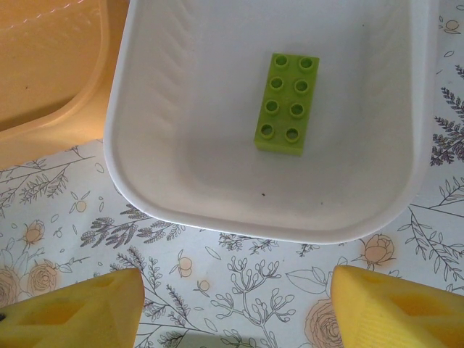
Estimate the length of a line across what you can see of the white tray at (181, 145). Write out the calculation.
Physical size ≈ 16.2 cm
Edges: (106, 122), (431, 122)
Apparent size = 431 - 106 = 325 px
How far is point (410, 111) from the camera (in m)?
0.132
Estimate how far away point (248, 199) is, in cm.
19.8
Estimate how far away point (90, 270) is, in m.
0.215
